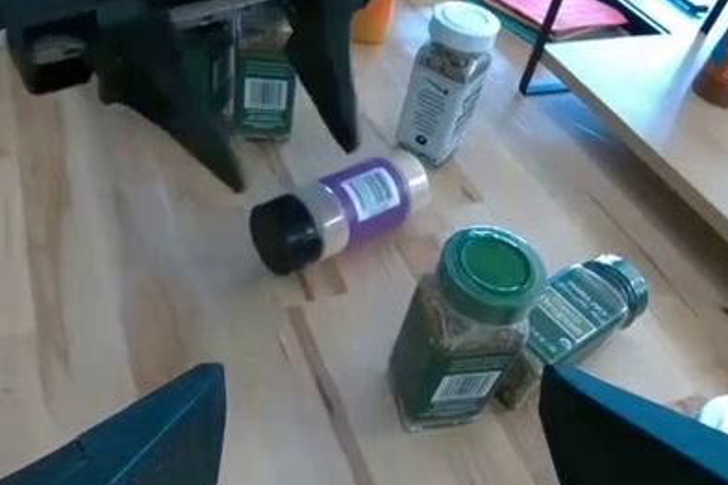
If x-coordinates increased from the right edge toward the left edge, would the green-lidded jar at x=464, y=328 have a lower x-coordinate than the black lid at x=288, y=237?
Yes.

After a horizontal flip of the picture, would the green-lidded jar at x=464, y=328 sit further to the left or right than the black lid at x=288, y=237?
Left.

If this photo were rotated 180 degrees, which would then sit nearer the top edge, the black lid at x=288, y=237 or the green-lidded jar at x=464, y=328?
The green-lidded jar.

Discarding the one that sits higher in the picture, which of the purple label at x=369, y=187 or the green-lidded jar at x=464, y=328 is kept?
The green-lidded jar.

